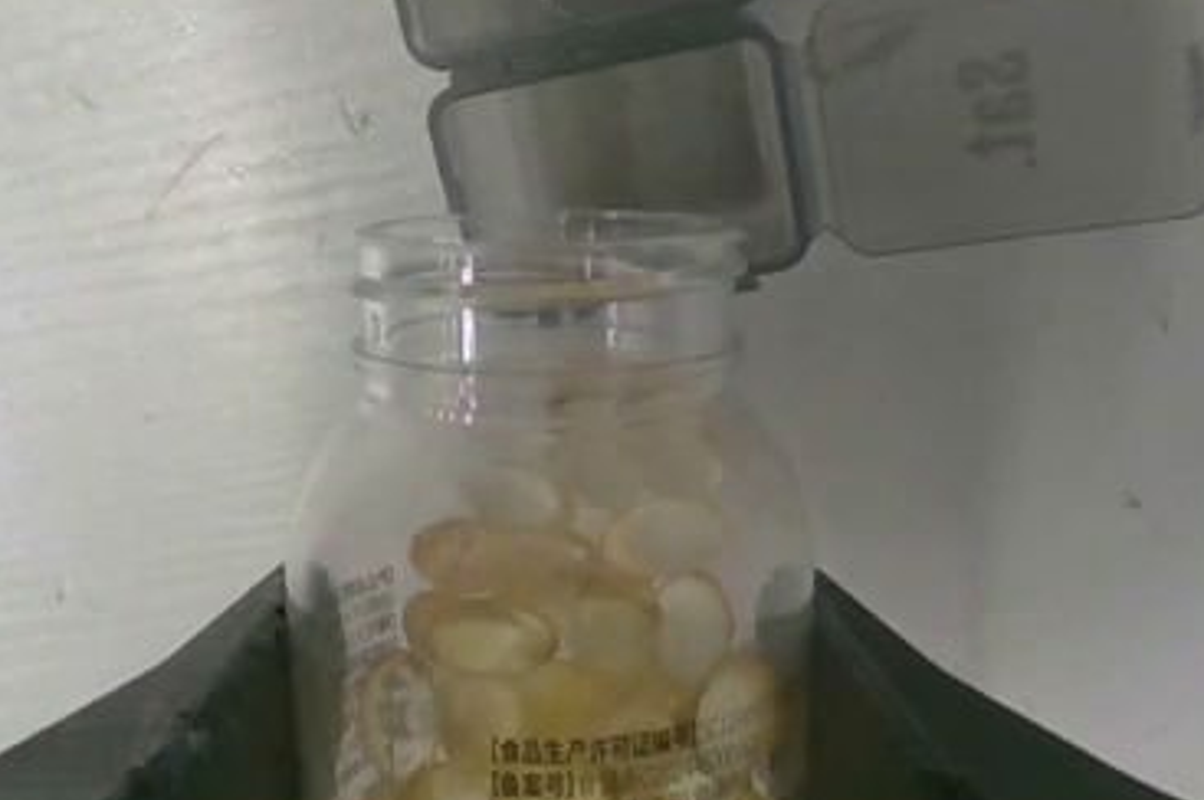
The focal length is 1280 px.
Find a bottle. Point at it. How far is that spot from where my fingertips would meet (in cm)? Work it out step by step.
Where the fingertips would meet: pixel (557, 590), depth ≈ 14.9 cm
Bottle: pixel (552, 552), depth ≈ 10.6 cm
Ahead = object depth − fingertip depth = 10.6 − 14.9 = -4.3 cm
Right of the fingertips ≈ 0.0 cm
Down from the fingertips ≈ -0.8 cm
Straight-line distance = √(ahead² + right² + down²) = √((-4.3)² + 0.0² + (-0.8)²) = 4.4 cm
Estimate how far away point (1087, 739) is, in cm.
18.6
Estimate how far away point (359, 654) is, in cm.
11.2
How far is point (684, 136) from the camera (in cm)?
13.4
